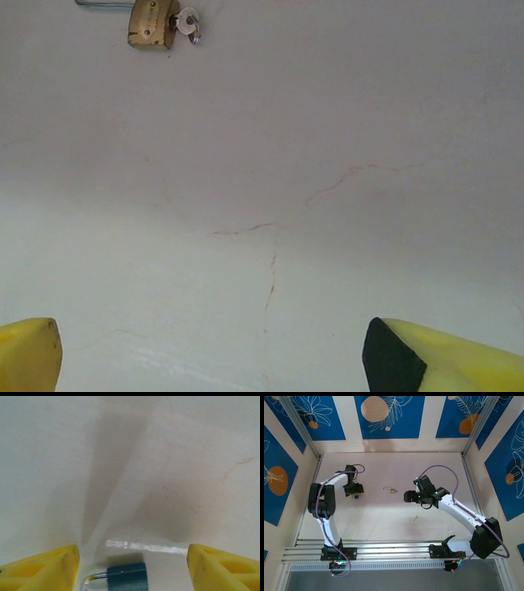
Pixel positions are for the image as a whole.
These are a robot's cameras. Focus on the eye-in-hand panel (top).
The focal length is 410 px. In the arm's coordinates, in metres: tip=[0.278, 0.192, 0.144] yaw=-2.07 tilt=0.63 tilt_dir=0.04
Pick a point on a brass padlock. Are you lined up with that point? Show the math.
Brass padlock: at (153, 22)
Where the gripper would land if lowered vertically: (299, 271)
Gap right in the picture ≈ -0.081 m
Gap up in the picture ≈ 0.143 m
Picture right, in the arm's axes = (cos(yaw), sin(yaw)) = (cos(-2.07), sin(-2.07)) = (-0.479, -0.878)
Picture up, in the arm's axes = (-sin(yaw), cos(yaw)) = (0.878, -0.479)
Move = gap right × picture right + gap up × picture up = -0.081 × (-0.479, -0.878) + 0.143 × (0.878, -0.479) = (0.164, 0.003) m
New position = tip + move = (0.278, 0.192) + (0.164, 0.003) = (0.442, 0.195) m
Length of the move = √(0.164² + 0.003²) = 0.164 m
Lined up (within 0.02 m)? 0.164 ≥ 0.02, so no
